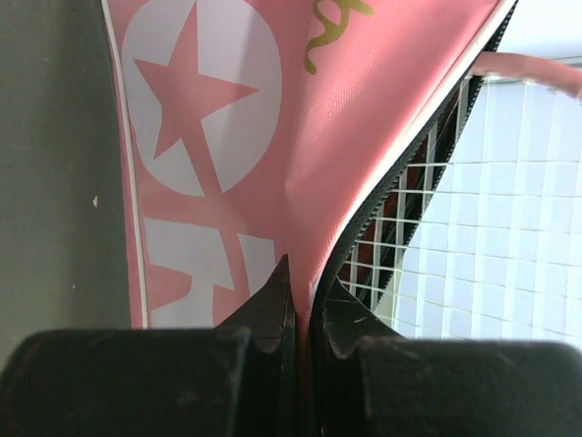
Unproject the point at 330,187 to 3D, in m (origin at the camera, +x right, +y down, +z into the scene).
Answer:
(0.010, -0.008, 0.095)

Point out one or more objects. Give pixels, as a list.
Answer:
- pink fabric (240, 125)

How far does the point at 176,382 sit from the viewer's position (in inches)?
1.26

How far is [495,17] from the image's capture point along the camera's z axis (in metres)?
0.090

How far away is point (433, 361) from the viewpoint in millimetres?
32

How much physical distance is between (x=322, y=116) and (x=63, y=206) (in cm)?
18.6

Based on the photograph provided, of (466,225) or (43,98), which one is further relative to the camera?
(466,225)

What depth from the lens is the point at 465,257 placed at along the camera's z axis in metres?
0.708

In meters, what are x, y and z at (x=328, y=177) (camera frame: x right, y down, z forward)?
(0.010, -0.010, 0.096)

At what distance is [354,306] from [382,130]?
43 millimetres

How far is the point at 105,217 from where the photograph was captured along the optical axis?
0.242 m

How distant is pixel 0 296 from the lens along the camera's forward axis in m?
0.202

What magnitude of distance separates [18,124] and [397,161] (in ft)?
0.656

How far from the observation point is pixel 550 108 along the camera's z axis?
2.123 feet

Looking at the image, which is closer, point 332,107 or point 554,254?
point 332,107

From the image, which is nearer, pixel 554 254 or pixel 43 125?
pixel 43 125

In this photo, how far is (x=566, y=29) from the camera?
55.3cm
